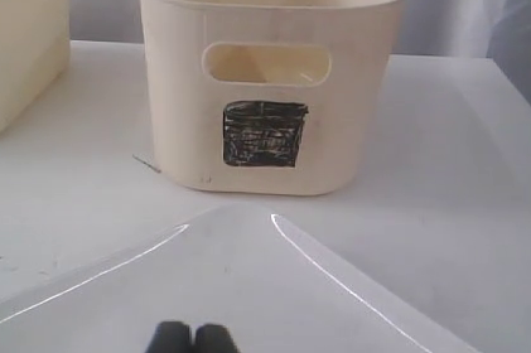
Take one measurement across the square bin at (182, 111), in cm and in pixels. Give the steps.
Real size ~ 15.2 cm
Edge pixels: (145, 52), (386, 64)
Size in pixels = sqrt((386 - 145)**2 + (64 - 52)**2) = 241 px
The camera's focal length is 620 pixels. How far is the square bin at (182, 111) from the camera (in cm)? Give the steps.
Depth = focal length * real size / size in pixels = 620 * 15.2 / 241 = 39.1 cm
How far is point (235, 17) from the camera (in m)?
0.36
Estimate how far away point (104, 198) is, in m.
0.46
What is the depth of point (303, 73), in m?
0.56
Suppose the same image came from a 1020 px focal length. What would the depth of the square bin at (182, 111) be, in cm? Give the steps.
Depth = focal length * real size / size in pixels = 1020 * 15.2 / 241 = 64.3 cm
